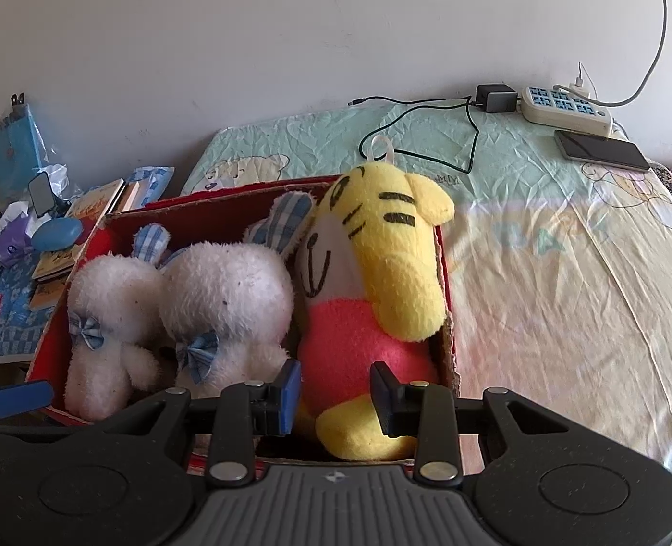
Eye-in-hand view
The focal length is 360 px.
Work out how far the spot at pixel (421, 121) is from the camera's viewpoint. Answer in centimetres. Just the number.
55.2

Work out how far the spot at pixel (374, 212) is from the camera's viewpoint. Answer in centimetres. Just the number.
18.2

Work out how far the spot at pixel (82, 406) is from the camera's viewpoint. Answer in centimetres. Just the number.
18.4

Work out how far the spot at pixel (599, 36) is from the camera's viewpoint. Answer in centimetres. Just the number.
43.1

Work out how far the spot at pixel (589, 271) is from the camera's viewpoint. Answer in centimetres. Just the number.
32.0

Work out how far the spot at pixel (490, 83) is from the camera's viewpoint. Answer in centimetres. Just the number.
56.0

